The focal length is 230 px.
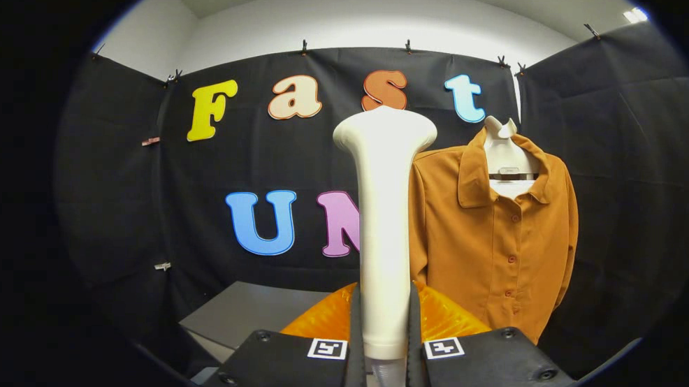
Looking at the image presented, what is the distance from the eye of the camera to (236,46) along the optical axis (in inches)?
35.98

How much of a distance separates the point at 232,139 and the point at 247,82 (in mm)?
322

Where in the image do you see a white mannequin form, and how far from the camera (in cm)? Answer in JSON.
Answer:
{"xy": [508, 161], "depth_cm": 37.1}

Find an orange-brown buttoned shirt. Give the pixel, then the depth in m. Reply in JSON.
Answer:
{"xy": [494, 238], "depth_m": 0.363}

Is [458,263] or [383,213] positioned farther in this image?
[458,263]

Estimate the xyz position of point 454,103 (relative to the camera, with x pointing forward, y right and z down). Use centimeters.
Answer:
(91.6, 50.6, -49.3)

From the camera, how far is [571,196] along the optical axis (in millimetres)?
339

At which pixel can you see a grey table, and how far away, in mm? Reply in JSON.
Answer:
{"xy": [242, 315], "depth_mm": 454}

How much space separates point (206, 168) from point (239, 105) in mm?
359

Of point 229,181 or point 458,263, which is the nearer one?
point 458,263

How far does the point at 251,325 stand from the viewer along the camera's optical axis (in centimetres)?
41.7

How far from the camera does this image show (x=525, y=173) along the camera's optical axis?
362mm

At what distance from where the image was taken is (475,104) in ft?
3.006

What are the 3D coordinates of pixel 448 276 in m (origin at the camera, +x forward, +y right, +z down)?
(0.375, 0.188, 0.184)

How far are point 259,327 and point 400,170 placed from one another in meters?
0.515

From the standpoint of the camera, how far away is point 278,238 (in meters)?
0.945

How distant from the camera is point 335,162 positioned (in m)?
0.939

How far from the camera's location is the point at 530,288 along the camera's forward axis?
34.1 cm

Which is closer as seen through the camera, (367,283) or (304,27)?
(367,283)

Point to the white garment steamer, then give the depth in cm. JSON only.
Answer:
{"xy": [382, 217], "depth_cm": 13.3}

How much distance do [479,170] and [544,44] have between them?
1834 millimetres
